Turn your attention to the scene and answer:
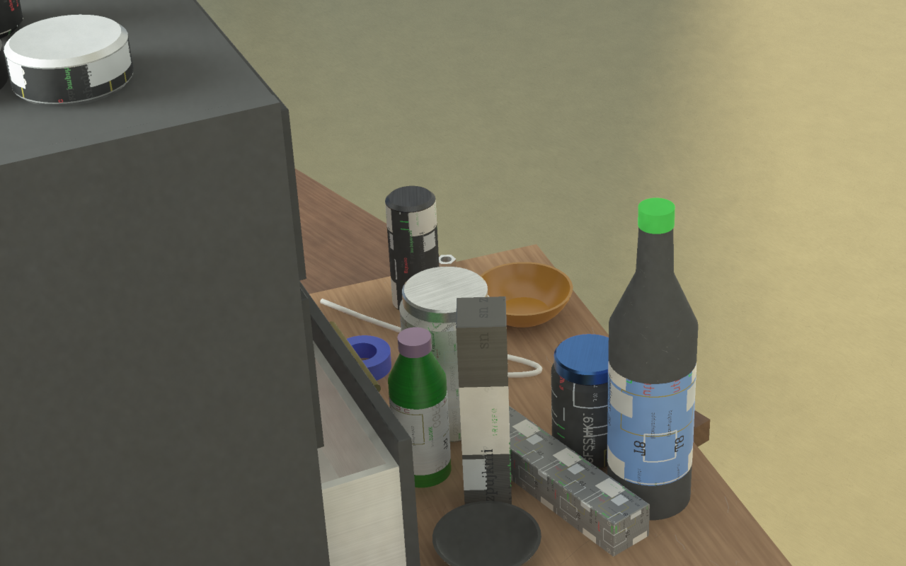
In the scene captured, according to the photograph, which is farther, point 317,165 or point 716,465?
point 317,165

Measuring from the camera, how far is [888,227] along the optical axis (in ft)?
10.855

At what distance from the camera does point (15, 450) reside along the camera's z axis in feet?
3.800

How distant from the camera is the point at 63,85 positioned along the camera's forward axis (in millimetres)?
1110

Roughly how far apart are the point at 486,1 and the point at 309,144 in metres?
0.901

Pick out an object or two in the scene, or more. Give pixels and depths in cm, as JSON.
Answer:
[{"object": "jar", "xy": [581, 396], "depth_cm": 148.1}, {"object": "bowl", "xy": [486, 535], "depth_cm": 145.4}]

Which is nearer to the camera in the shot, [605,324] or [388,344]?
[388,344]

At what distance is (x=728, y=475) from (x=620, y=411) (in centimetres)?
129.7

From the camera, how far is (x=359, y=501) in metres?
1.343

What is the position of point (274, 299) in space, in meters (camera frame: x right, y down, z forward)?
(-0.129, 0.012, 1.188)

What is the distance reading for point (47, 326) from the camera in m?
1.121

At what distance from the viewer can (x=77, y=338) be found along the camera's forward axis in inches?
44.72

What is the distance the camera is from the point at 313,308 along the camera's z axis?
1501 millimetres

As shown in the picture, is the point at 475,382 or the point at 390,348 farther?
the point at 390,348

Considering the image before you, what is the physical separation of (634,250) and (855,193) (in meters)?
0.519

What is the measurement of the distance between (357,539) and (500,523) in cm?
15.5

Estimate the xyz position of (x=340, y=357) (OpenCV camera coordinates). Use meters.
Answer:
(-0.099, 0.065, 1.433)

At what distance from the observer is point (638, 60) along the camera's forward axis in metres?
4.036
